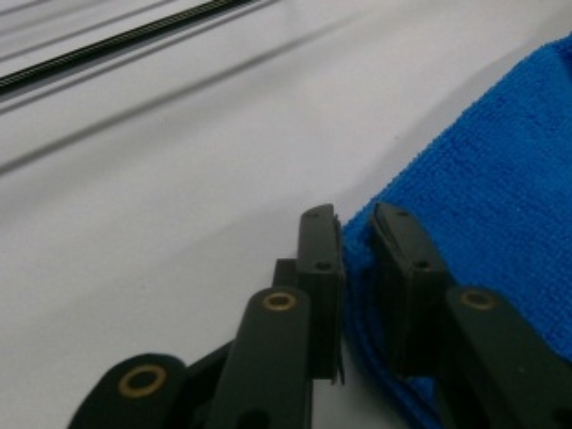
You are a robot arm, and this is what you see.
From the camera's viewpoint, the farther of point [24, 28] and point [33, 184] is point [24, 28].
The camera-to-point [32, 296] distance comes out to 104 millimeters.
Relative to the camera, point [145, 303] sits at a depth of 106 millimeters.
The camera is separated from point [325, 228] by 88 millimeters.
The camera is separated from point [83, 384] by 98 millimeters.
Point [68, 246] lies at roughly 110 millimeters from the camera.
